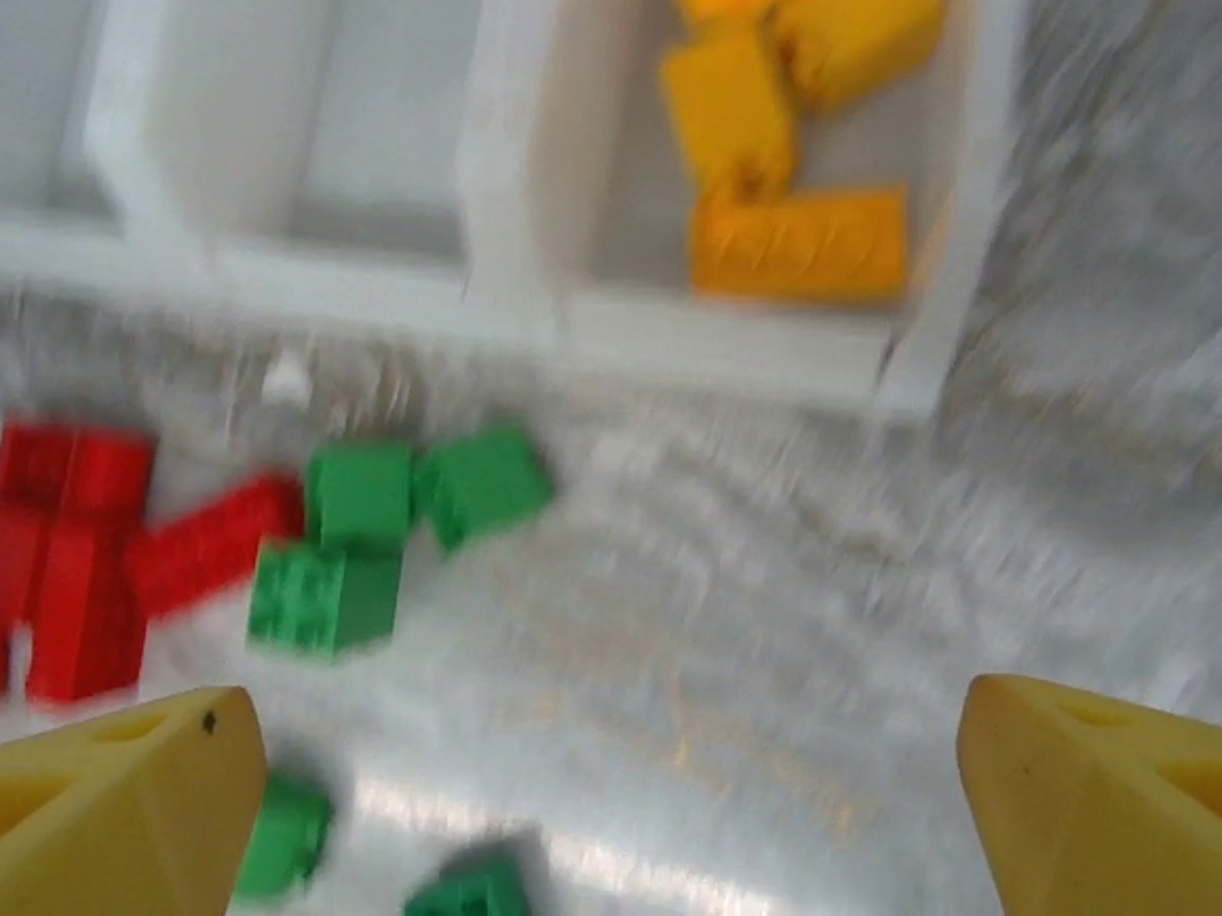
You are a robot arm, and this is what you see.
> After mirroring the image horizontally, which of the two has the smaller x coordinate, the square green brick @ (357, 484) or the orange lego @ (817, 245)?
The orange lego.
> Which way should the wrist camera pan, right or left, to bring the orange lego @ (817, 245) to the middle of the image?
Right.
> A crop window starts centred on the image; to bring it closer to the square green brick @ (357, 484), should it slide left or right?
Left.
